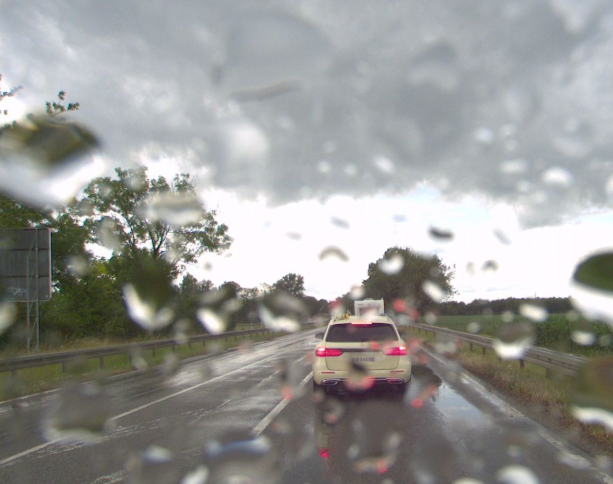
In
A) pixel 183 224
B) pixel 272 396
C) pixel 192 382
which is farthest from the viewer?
pixel 183 224

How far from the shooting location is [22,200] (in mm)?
22421

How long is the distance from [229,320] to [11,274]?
5161 cm

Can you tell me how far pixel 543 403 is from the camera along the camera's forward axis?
7217 millimetres

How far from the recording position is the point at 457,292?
67347mm

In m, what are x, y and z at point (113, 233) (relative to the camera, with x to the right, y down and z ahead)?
(-11.25, -0.31, 32.65)

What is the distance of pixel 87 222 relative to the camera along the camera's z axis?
31.0 m

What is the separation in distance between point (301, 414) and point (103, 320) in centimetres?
5503

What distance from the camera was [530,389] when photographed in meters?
8.18

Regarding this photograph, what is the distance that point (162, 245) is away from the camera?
33.4 metres

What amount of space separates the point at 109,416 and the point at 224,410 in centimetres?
177

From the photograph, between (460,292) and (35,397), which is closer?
(35,397)

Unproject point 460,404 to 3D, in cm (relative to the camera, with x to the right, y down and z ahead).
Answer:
(252, 261, 788)

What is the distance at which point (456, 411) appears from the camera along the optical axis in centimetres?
723

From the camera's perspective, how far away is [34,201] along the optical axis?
68.8 feet

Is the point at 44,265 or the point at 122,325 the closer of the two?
the point at 44,265

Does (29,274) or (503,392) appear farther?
(29,274)

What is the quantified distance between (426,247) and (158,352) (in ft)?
169

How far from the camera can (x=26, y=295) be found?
67.8 ft

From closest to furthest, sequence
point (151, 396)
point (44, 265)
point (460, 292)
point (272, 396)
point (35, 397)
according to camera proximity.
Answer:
point (272, 396) → point (151, 396) → point (35, 397) → point (44, 265) → point (460, 292)

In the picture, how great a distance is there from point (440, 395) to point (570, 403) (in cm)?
250

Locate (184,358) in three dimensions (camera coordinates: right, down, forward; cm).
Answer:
(-473, 464, 2078)

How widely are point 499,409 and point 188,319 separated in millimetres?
57342
